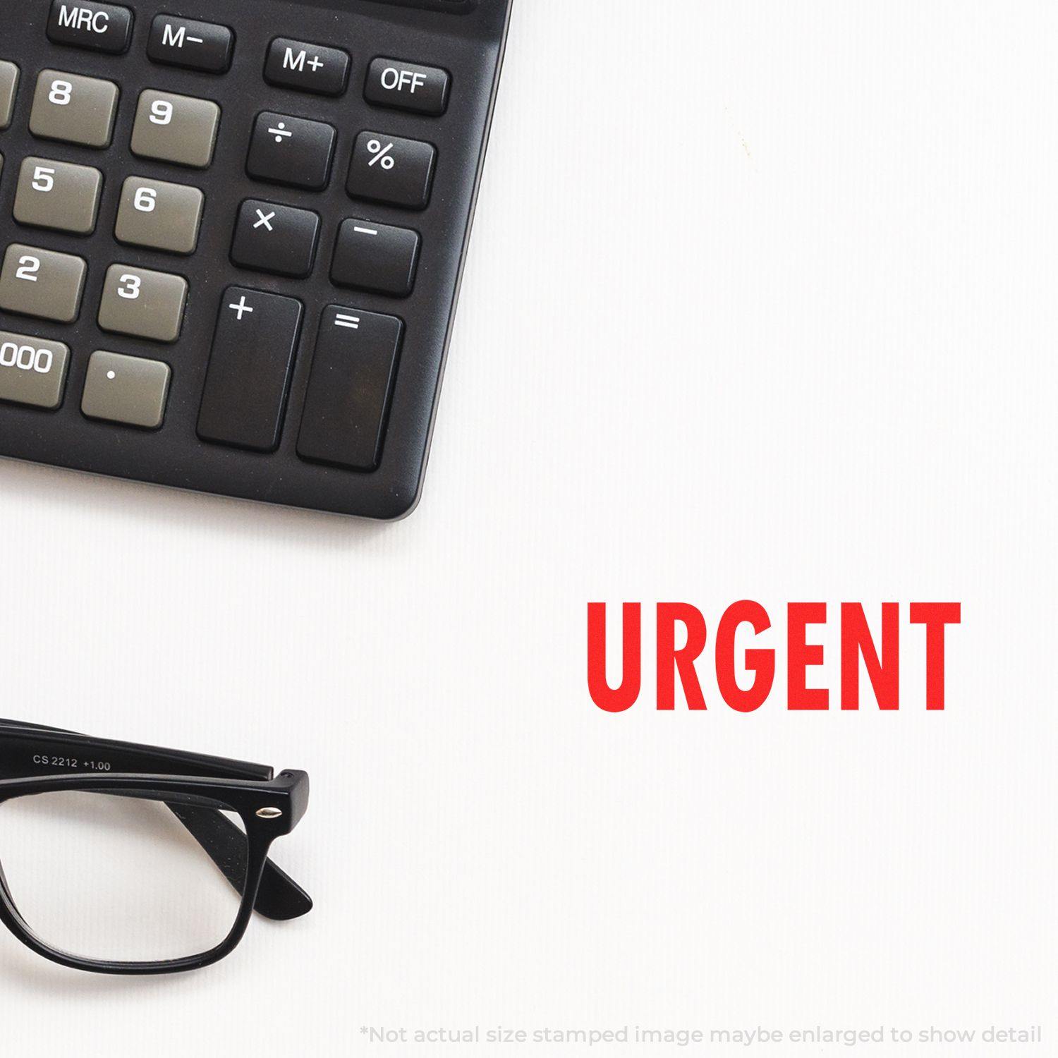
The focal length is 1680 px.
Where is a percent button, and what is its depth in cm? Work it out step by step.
Pixel: (391, 171)
Edge pixels: (353, 162), (433, 179)
Size in the image = √((433 − 353)² + (179 − 162)²) = 82 px
True size ≈ 1.6 cm
Distance = focal length × true size / size in the image = 1680 × 1.6 / 82 = 32.8 cm
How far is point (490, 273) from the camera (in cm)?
33.8
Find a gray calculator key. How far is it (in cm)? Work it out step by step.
Pixel: (143, 302)
Edge pixels: (103, 293), (183, 312)
Size in the image = √((183 − 103)² + (312 − 293)²) = 82 px
True size ≈ 1.6 cm
Distance = focal length × true size / size in the image = 1680 × 1.6 / 82 = 32.8 cm
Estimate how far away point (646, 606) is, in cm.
33.6
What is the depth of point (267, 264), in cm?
32.3
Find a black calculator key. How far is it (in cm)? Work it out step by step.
Pixel: (249, 369)
Edge pixels: (236, 446), (264, 293)
Size in the image = √((264 − 236)² + (446 − 293)²) = 156 px
True size ≈ 3.0 cm
Distance = focal length × true size / size in the image = 1680 × 3.0 / 156 = 32.3 cm
